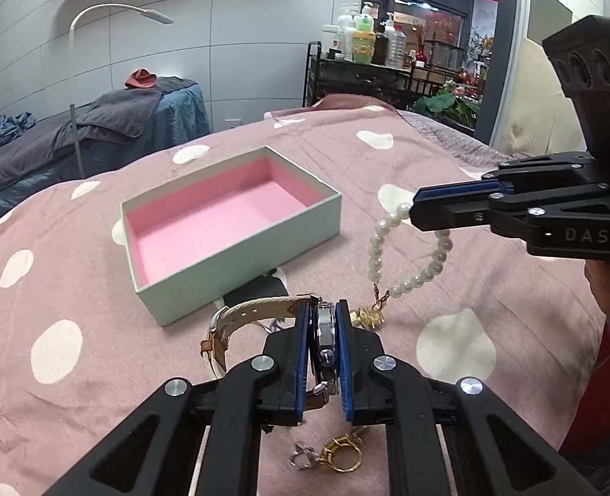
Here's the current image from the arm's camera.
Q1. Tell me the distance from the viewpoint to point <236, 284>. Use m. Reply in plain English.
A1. The camera is separated from point <236, 284> by 0.243 m.

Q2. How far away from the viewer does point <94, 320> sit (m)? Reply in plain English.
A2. Point <94, 320> is at a depth of 0.201 m.

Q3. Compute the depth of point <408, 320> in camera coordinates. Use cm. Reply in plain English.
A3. Seen from the camera, point <408, 320> lies at a depth of 20.8 cm.

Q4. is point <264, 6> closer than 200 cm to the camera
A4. yep

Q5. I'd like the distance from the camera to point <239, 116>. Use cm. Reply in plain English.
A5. Relative to the camera, point <239, 116> sits at a depth of 135.3 cm.

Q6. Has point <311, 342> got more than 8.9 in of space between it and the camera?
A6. nope

